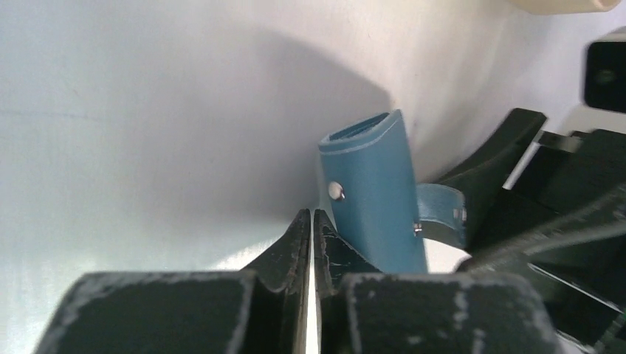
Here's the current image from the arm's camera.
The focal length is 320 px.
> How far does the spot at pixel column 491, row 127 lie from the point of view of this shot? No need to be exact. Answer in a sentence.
The depth of the spot at pixel column 491, row 127 is 23 centimetres.
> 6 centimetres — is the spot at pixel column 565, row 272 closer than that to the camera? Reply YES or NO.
NO
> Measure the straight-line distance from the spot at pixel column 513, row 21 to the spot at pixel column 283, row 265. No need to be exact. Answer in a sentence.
A straight line from the spot at pixel column 513, row 21 to the spot at pixel column 283, row 265 would be 22 centimetres long.
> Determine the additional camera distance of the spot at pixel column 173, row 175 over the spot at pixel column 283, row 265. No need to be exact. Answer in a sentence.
The offset in depth of the spot at pixel column 173, row 175 relative to the spot at pixel column 283, row 265 is 3 centimetres.
